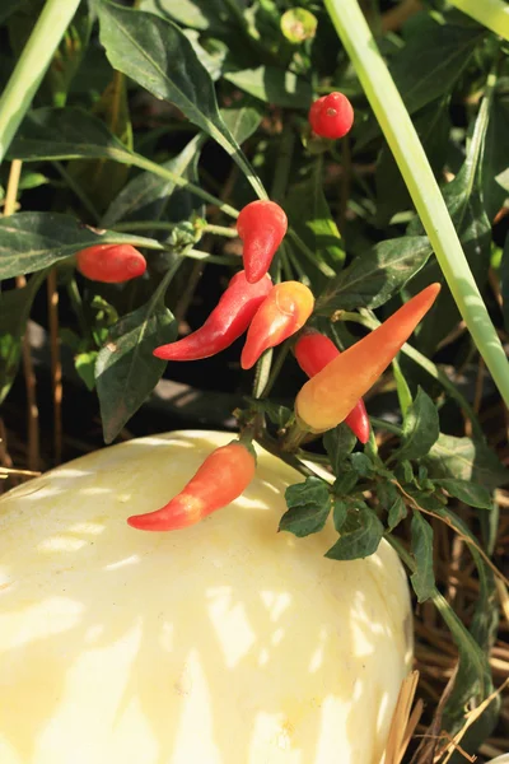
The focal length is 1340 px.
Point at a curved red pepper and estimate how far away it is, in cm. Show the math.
Position in the image: (204, 490)
Endpoints: (140, 530), (253, 453)
Apparent size = √((253 − 140)² + (530 − 453)²) = 137 px
True size ≈ 4.5 cm
Depth = focal length × true size ÷ apparent size = 1340 × 4.5 ÷ 137 = 44.0 cm
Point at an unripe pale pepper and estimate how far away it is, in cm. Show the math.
Position in the image: (359, 367)
Endpoints: (302, 425), (439, 284)
Apparent size = √((439 − 302)² + (425 − 284)²) = 197 px
True size ≈ 6.3 cm
Depth = focal length × true size ÷ apparent size = 1340 × 6.3 ÷ 197 = 42.9 cm
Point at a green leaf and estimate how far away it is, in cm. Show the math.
Position in the image: (131, 363)
Endpoints: (104, 439), (157, 293)
Apparent size = √((157 − 104)² + (439 − 293)²) = 155 px
True size ≈ 5.7 cm
Depth = focal length × true size ÷ apparent size = 1340 × 5.7 ÷ 155 = 49.3 cm
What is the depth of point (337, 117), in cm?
49.0
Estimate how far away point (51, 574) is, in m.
0.446
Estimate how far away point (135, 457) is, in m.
0.500
